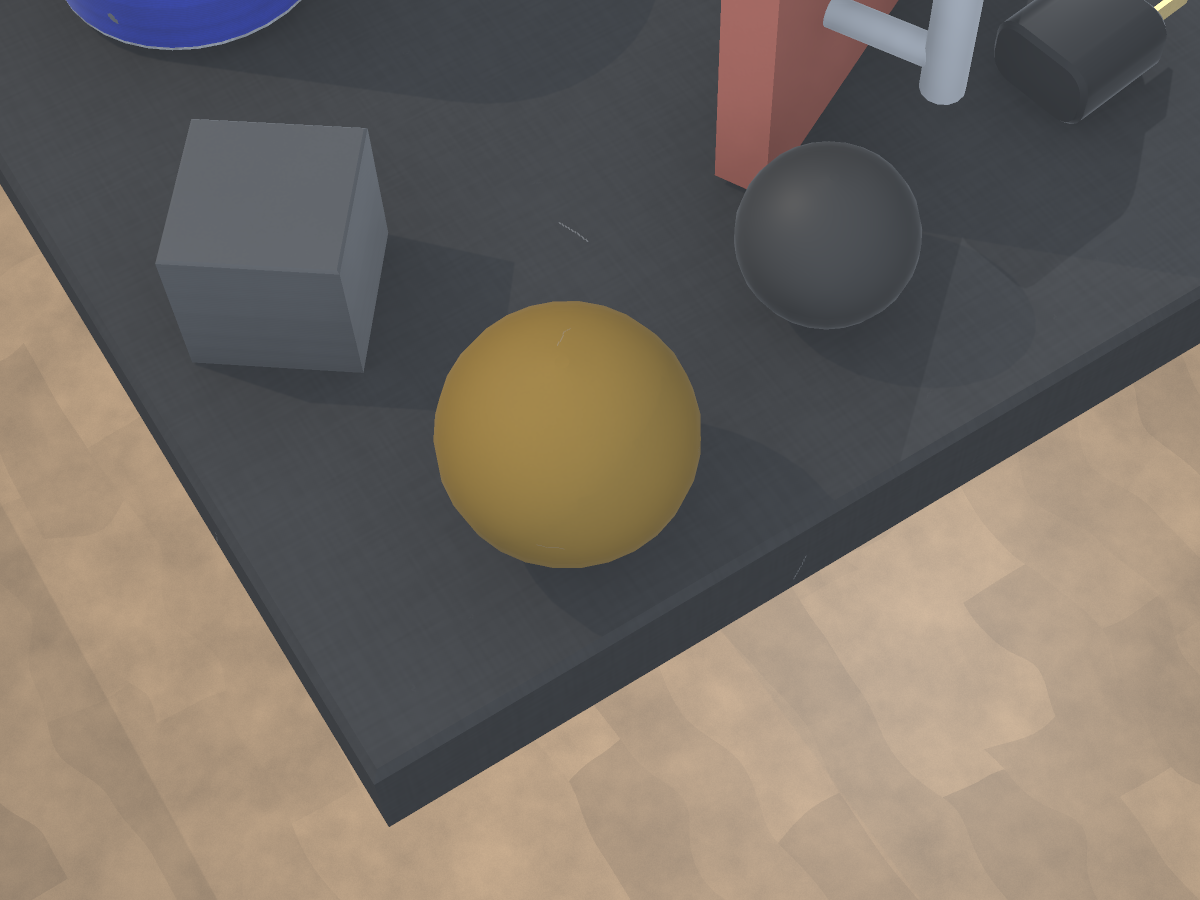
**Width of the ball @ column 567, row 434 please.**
5.5 centimetres

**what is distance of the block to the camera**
43.2 centimetres

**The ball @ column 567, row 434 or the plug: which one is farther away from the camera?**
the plug

